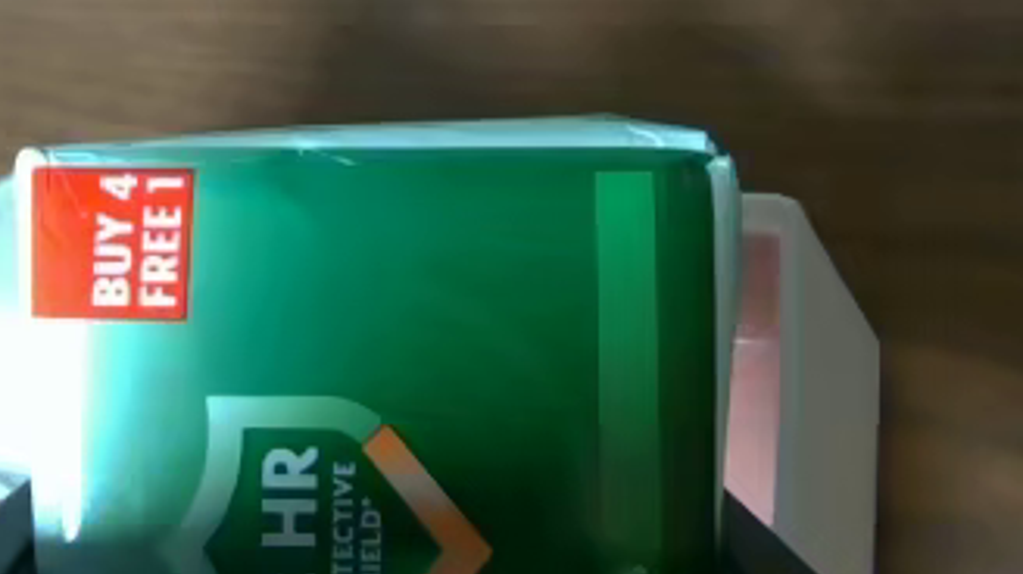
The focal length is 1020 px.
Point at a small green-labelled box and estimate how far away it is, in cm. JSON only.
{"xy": [385, 559], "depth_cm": 7.1}
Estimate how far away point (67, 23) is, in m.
0.358
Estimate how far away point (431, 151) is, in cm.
7.1
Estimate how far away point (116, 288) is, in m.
0.073
